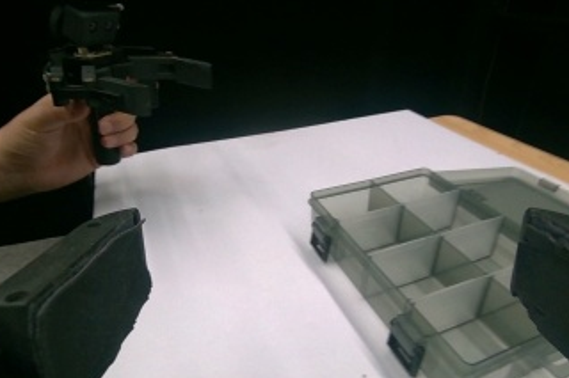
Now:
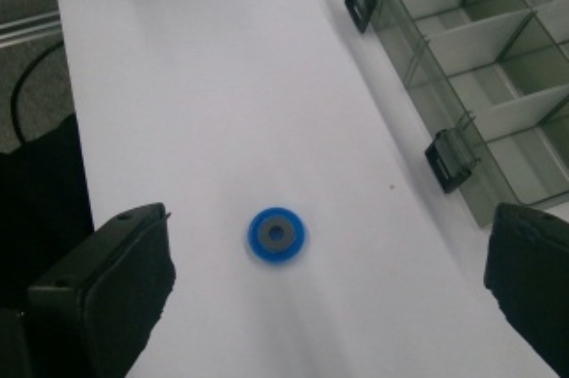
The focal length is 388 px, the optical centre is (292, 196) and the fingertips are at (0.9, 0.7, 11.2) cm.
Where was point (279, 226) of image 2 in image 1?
out of view
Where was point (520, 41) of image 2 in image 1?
[441, 258]
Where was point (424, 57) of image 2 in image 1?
[371, 269]
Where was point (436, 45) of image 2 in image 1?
[378, 260]
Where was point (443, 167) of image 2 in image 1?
[403, 351]
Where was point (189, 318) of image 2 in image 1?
out of view
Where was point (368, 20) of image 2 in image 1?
[328, 252]
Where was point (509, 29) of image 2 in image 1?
[430, 249]
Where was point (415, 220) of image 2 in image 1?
out of view
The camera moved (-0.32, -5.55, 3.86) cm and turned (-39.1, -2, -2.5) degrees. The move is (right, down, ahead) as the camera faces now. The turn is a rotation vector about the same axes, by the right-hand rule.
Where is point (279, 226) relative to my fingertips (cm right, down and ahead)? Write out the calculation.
In image 1: out of view, so can't triangulate
Depth ≈ 19.9 cm
Right of the camera = (x - centre x) · depth / focal length = (279 - 292) · 19.9 / 388 = -0.7 cm
Down from the camera = (y - centre y) · depth / focal length = (226 - 196) · 19.9 / 388 = 1.5 cm
From the fingertips = (right, down, depth) - fingertips = (-0.7, 1.5, 19.9) - (0.9, 0.7, 11.2) = (-1.6, 0.8, 8.7) cm
Would closing now pinch that exact spot? no
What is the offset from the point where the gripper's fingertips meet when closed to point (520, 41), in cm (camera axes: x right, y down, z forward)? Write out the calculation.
In image 1: (441, 258)
Lens distortion: small
With the camera's turn undone = (441, 258) rotated by (39.1, 2, 2.5) degrees = (482, -21)
Parallax in y = -21 - 41 = -62 px
Pixels from centre = -21 - 196 = -217 px
Depth = (focal length · move down - pixels from centre · move ahead) / parallax = (388 · (-5.55) - (-217) · 3.86) / (-62) = (-2153.4 - (-837.62)) / (-62) = -1315.78 / (-62) = 21.2 cm
Right of the camera = (x - centre x) · depth / focal length = (520 - 292) · 21.2 / 388 = 12.5 cm
Down from the camera = (y - centre y) · depth / focal length = (41 - 196) · 21.2 / 388 = -8.5 cm
From the fingertips = (right, down, depth) - fingertips = (12.5, -8.5, 21.2) - (0.9, 0.7, 11.2) = (11.6, -9.2, 10.0) cm
Would closing now pinch that exact spot? no
